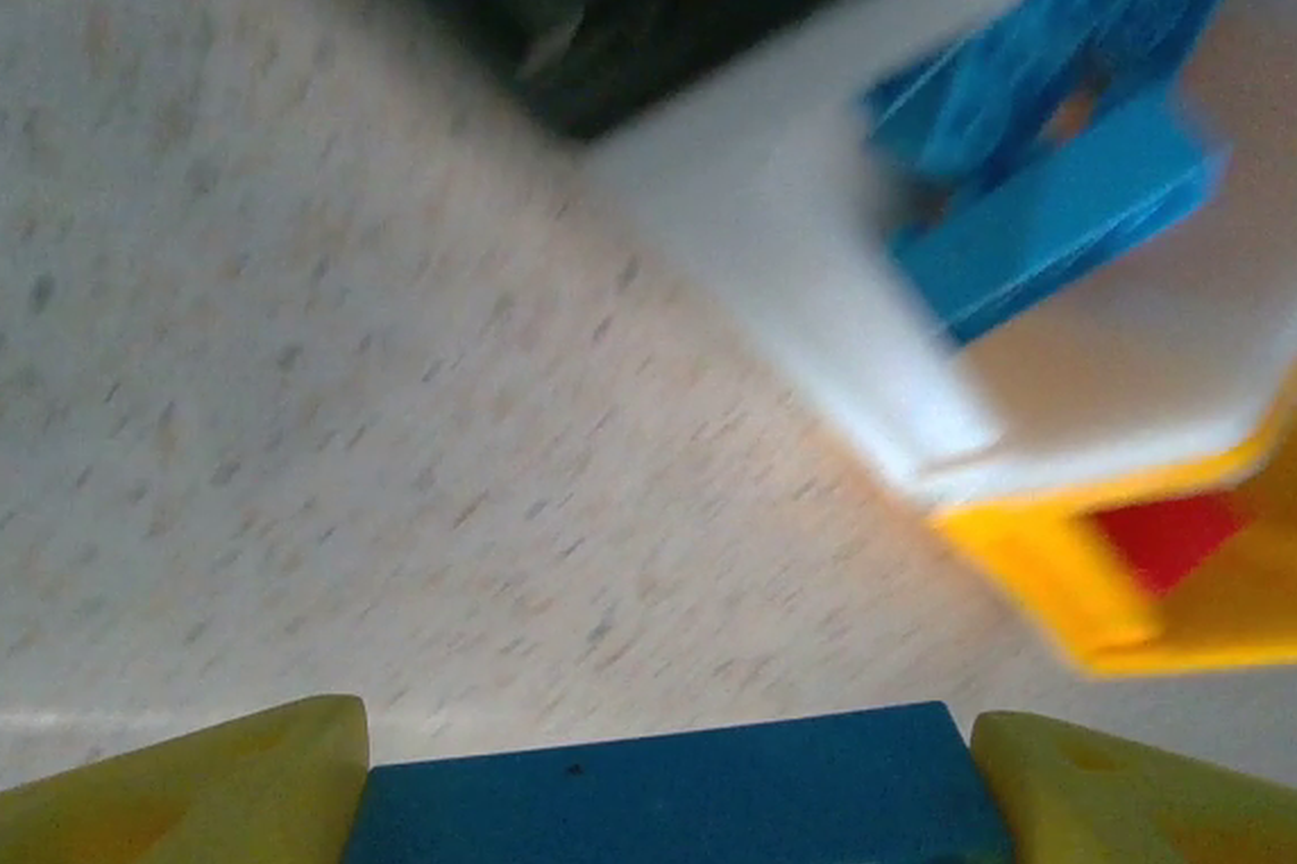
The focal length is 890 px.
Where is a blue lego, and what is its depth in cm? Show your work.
Location: (831, 842)
Edges: (352, 837), (1007, 837)
Size in pixels = 1007 - 352 = 655 px
Actual size ≈ 5.9 cm
Distance = focal length × actual size / size in pixels = 890 × 5.9 / 655 = 8.0 cm
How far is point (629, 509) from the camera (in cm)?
20.1
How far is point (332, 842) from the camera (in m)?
0.08
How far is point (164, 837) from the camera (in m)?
0.07
